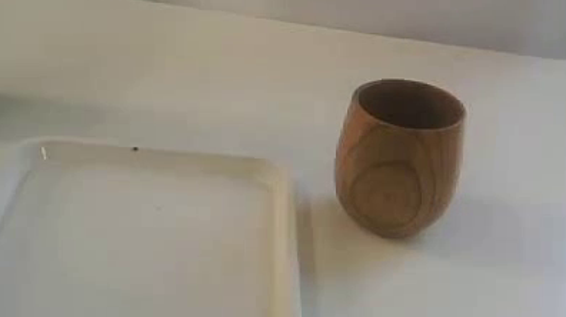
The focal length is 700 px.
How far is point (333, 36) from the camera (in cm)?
71.8
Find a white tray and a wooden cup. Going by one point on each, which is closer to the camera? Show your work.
White tray: at (105, 312), depth ≈ 35.4 cm
Wooden cup: at (400, 143), depth ≈ 39.2 cm
Comparison: 35.4 < 39.2
Closer to the camera: white tray
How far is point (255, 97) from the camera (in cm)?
57.8
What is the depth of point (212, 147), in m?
0.502
